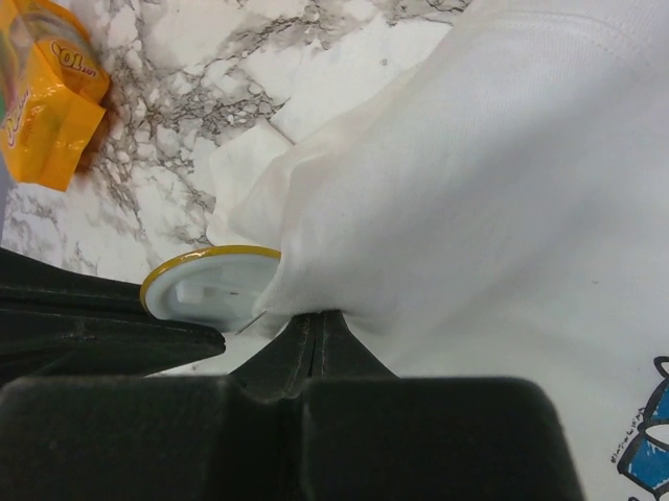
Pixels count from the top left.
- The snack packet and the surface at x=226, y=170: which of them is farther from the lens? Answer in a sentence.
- Out of the snack packet and the surface at x=226, y=170, the one further from the camera is the snack packet.
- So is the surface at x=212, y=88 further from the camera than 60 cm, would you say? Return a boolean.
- false
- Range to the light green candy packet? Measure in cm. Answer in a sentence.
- I'd need a view that shows the light green candy packet, and this one doesn't.
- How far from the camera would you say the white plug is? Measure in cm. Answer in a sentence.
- I can't tell, because I don't see any white plug.
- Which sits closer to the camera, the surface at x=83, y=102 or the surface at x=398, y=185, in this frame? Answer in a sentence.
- In the comparison between the surface at x=83, y=102 and the surface at x=398, y=185, the closer to the camera is the surface at x=398, y=185.
